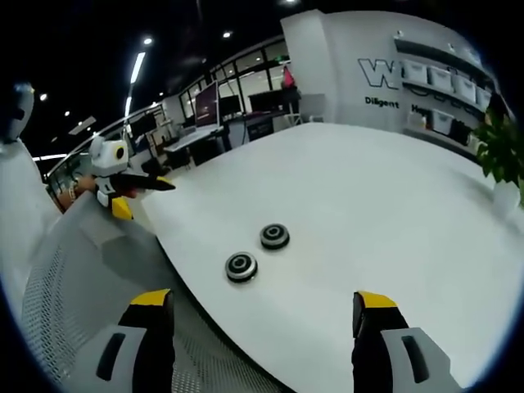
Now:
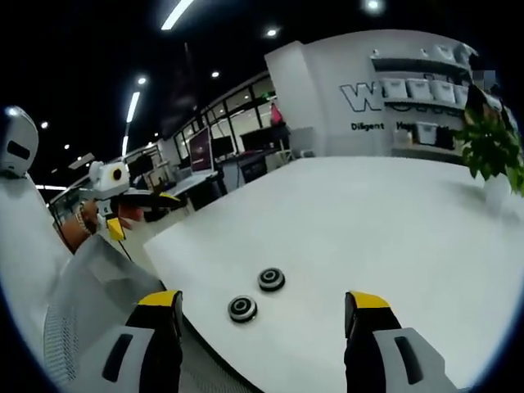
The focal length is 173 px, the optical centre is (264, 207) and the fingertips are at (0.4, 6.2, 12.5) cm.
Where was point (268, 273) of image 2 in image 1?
[272, 229]
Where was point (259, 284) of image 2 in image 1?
[262, 241]
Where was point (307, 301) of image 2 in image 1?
[312, 265]
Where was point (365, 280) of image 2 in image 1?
[369, 260]
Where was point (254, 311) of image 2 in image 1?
[254, 270]
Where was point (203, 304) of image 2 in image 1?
[199, 262]
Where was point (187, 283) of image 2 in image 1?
[183, 240]
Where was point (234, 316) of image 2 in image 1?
[232, 275]
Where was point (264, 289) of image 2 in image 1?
[267, 246]
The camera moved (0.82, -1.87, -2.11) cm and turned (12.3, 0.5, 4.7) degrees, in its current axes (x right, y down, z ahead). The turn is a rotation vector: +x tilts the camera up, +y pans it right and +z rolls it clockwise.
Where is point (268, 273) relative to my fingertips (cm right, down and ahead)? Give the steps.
Same point in image 1: (272, 229)
Lens distortion: small
With the camera's turn undone = (272, 229) rotated by (-12.3, -0.5, -4.7) degrees = (274, 268)
Parallax in x = 274 - 268 = 6 px, too small to triangulate
Estimated depth ≈ 26.9 cm
Right of the camera ≈ 0.8 cm
Down from the camera ≈ 10.9 cm
From the fingertips = (right, down, depth) - fingertips = (0.8, 10.9, 26.9) - (0.4, 6.2, 12.5) = (0.4, 4.7, 14.4) cm
Between the fingers? no
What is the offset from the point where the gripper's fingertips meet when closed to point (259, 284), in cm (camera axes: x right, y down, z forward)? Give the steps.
Same point in image 1: (262, 241)
Lens distortion: small
With the camera's turn undone = (262, 241) rotated by (-12.3, -0.5, -4.7) degrees = (265, 282)
Parallax in x = 265 - 259 = 6 px, too small to triangulate
Estimated depth ≈ 25.7 cm
Right of the camera ≈ -0.7 cm
Down from the camera ≈ 12.3 cm
From the fingertips = (right, down, depth) - fingertips = (-0.7, 12.3, 25.7) - (0.4, 6.2, 12.5) = (-1.1, 6.1, 13.2) cm
Between the fingers? no
